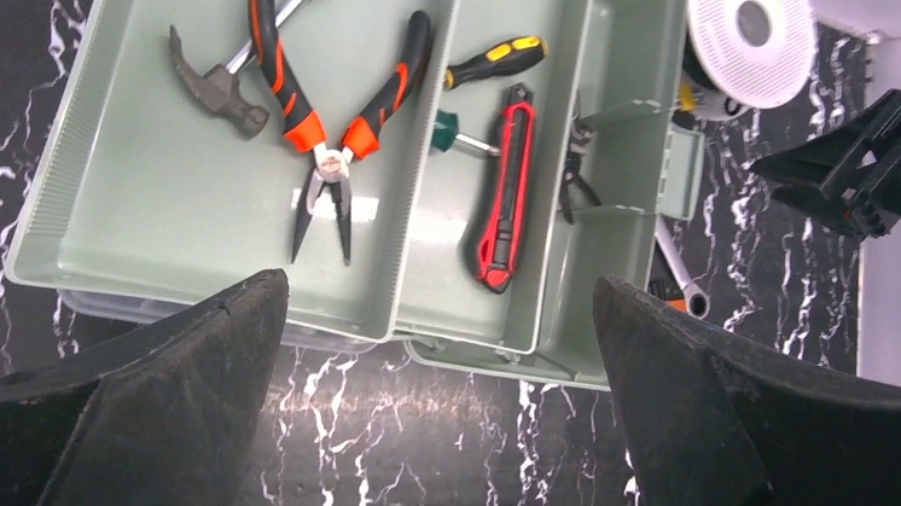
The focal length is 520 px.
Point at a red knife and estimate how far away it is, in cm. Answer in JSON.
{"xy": [509, 186], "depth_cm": 39.5}
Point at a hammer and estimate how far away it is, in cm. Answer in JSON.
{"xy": [215, 83], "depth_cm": 27.0}
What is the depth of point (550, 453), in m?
0.555
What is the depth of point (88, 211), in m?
0.257
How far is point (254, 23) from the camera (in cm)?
26.5
